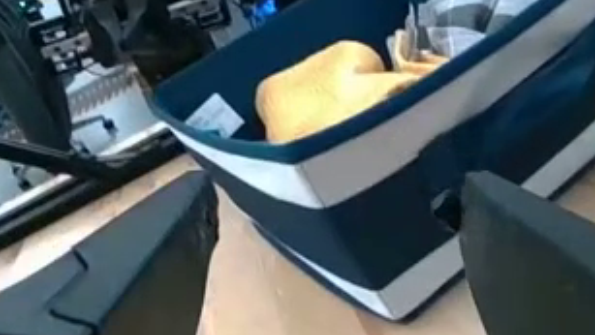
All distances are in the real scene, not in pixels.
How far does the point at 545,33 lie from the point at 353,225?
14.8 centimetres

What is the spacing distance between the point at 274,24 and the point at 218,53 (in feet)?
0.21

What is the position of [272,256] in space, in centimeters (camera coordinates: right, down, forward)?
(-1.9, 6.6, 48.2)

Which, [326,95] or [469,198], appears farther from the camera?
[326,95]

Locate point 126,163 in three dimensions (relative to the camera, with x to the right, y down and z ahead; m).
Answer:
(-0.207, -0.005, 0.761)

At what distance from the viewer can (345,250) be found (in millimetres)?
322

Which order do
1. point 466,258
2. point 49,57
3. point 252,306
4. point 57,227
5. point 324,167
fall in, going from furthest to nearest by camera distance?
point 57,227 → point 49,57 → point 252,306 → point 324,167 → point 466,258

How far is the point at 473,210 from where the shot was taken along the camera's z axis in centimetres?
10.1

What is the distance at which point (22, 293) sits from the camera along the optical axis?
0.07m

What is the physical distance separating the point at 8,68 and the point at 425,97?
2.44 m

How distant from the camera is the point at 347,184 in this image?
0.989ft

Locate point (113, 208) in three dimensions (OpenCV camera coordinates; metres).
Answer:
(-0.209, 0.045, 0.715)

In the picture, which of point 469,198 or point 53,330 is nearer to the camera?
point 53,330

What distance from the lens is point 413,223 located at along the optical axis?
1.079ft

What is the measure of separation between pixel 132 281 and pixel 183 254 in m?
0.02

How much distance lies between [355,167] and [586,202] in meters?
0.16

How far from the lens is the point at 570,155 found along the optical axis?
0.38 m

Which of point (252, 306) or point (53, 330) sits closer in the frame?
point (53, 330)

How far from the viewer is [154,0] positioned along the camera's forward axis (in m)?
0.57

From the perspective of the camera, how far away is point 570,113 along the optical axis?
37.1 centimetres

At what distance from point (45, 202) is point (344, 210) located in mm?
577

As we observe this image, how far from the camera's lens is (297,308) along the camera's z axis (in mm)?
417

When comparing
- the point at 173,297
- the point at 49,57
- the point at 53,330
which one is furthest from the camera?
the point at 49,57
